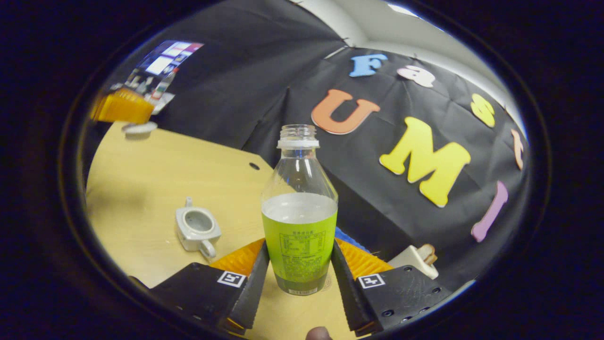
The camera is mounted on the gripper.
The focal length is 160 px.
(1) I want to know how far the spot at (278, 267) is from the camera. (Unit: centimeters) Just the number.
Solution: 10.6
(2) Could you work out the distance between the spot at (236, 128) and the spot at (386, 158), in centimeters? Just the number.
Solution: 80.5
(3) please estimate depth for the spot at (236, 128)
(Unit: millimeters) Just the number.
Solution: 800
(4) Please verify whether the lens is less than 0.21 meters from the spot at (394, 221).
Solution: Nope
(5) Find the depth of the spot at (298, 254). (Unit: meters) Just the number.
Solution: 0.094
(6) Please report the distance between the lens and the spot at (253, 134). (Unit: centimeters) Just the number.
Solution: 94.2
